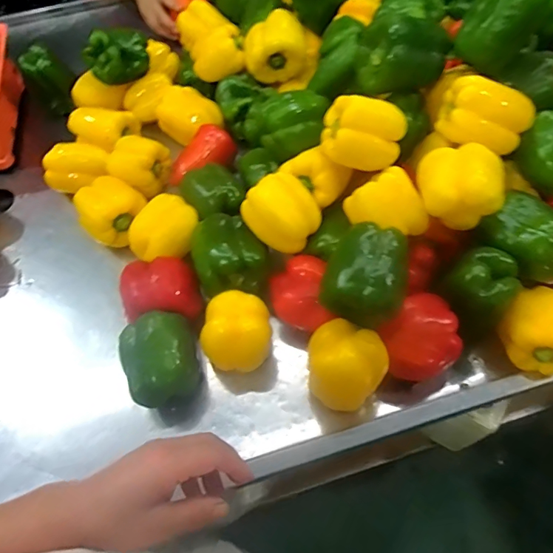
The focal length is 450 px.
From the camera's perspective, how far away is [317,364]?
1.615 feet

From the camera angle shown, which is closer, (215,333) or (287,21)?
(215,333)

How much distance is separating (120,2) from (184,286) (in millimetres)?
829

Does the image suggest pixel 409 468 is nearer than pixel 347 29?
No

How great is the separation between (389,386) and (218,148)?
44.4cm

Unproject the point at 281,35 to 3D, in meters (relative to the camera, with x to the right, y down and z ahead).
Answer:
(0.008, -0.380, 0.714)

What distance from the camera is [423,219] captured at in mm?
548

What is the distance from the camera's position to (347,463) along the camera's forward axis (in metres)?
1.01

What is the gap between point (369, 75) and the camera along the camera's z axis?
1.944 feet

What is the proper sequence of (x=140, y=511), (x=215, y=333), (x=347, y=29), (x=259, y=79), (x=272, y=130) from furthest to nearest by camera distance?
1. (x=259, y=79)
2. (x=347, y=29)
3. (x=272, y=130)
4. (x=215, y=333)
5. (x=140, y=511)

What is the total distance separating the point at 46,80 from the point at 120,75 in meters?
0.16

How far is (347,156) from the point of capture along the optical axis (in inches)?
21.96

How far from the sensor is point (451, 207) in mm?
526

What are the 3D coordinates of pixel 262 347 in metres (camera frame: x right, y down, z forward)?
(-0.018, 0.088, 0.559)

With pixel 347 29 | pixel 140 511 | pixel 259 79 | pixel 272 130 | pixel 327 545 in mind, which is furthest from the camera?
pixel 327 545

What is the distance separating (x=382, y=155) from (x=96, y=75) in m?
0.50

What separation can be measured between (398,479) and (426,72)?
1039 mm

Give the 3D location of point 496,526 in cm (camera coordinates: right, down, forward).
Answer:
(56.6, 64.2, 116.4)

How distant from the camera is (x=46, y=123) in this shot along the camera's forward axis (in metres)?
0.87

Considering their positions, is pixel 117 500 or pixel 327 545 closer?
pixel 117 500

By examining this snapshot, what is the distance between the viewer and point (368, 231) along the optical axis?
0.50m

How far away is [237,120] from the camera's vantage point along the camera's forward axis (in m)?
0.76

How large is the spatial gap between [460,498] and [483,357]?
75.7cm
